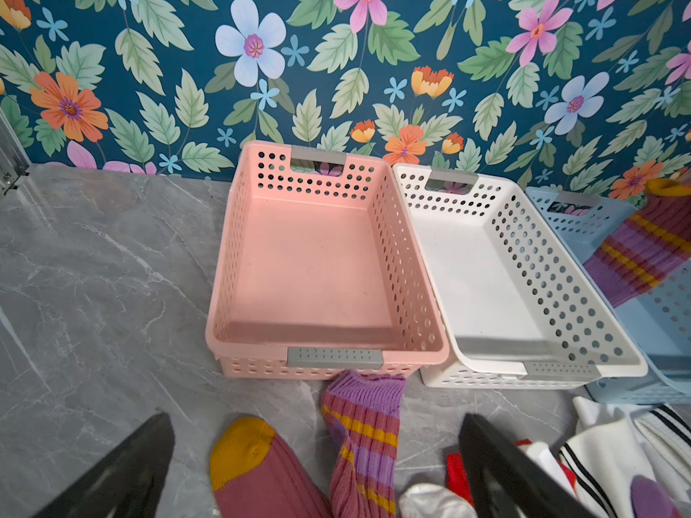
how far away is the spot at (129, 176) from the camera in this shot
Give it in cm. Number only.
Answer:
42.0
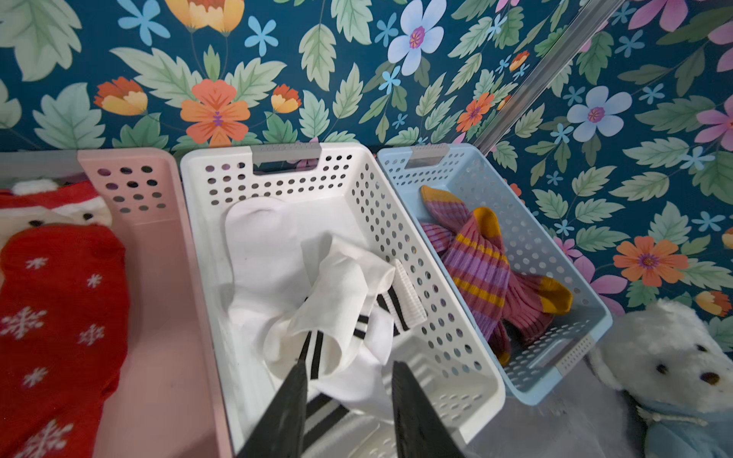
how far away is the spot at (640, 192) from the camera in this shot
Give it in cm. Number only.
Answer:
46.2
